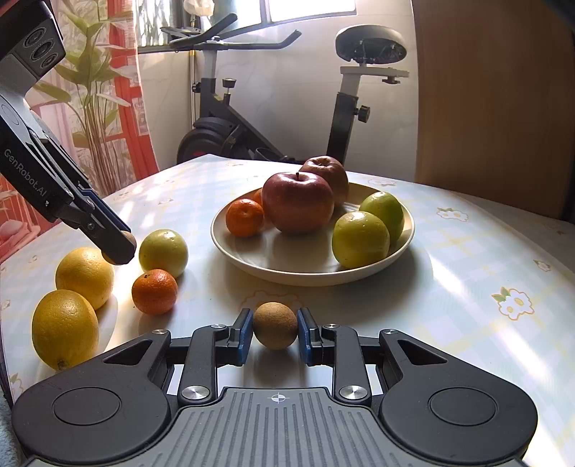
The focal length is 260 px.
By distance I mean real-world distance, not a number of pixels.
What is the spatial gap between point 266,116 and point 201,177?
84.7 centimetres

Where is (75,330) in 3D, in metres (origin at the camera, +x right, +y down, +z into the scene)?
(-0.125, 0.052, 0.126)

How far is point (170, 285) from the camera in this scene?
186 mm

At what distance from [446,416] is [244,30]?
157.5 centimetres

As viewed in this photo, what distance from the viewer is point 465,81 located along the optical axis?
0.902 ft

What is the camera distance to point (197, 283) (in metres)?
0.22

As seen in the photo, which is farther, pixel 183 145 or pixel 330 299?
pixel 183 145

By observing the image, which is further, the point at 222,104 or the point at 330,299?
the point at 222,104

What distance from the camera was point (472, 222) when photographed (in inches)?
9.50

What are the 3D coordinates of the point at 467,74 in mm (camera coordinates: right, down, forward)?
(296, -266, 265)

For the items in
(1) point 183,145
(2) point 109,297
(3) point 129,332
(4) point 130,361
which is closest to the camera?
(4) point 130,361

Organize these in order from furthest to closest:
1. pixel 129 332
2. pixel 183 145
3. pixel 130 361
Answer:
1. pixel 183 145
2. pixel 129 332
3. pixel 130 361

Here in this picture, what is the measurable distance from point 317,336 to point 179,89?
4.966ft

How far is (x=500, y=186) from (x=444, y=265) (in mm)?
302

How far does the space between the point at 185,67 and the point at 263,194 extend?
1.41 meters

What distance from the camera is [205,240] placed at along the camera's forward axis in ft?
0.93

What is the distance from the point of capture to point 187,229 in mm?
312

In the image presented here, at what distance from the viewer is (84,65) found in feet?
1.73

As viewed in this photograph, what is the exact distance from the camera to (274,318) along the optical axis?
118 mm

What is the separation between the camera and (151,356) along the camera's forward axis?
0.07 m

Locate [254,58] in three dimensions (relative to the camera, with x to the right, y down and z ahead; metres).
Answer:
(-0.100, -0.899, 1.045)

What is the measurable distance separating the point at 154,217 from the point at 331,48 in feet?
3.31

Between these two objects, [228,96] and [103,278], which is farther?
[228,96]
